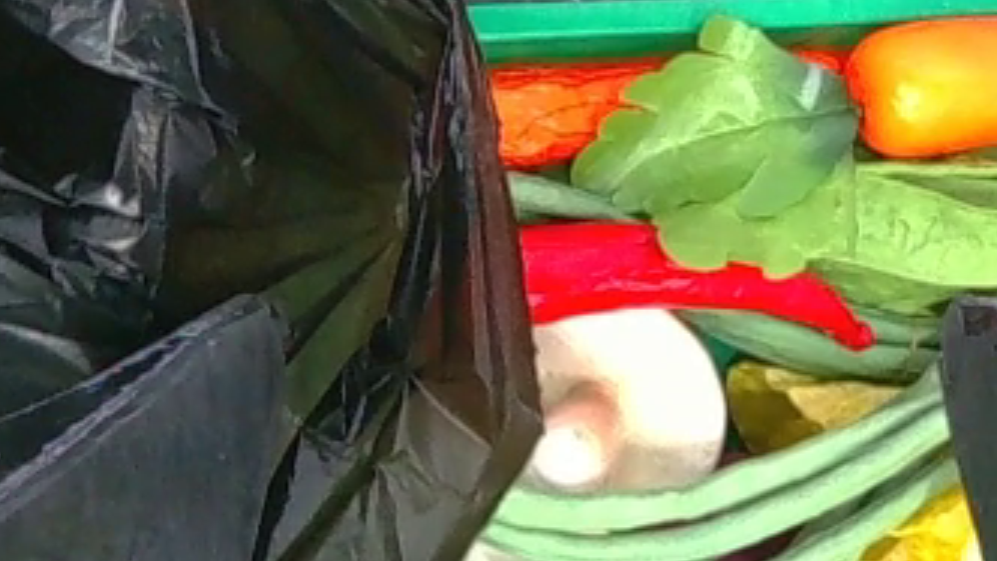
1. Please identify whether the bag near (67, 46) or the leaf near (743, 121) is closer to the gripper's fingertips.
bag
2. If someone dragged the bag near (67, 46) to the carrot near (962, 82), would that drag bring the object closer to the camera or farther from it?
farther
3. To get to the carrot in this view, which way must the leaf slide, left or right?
right
